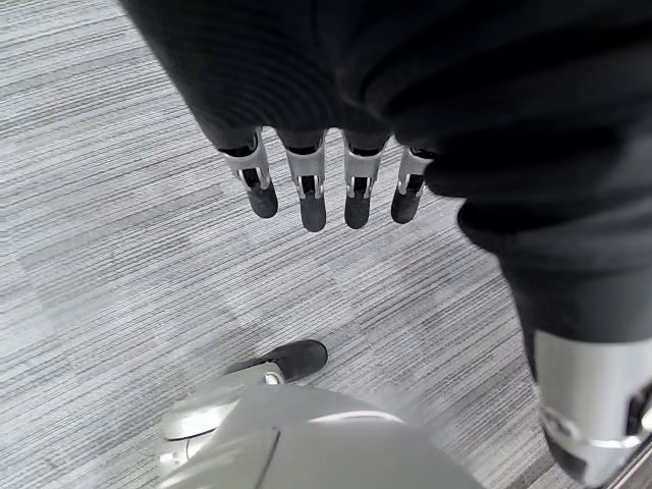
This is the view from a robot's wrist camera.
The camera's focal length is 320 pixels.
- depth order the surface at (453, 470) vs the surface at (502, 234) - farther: The surface at (453, 470).
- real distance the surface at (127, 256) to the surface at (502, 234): 58.6 centimetres.
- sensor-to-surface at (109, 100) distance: 56.1 centimetres.
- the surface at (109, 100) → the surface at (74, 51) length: 11.6 centimetres.
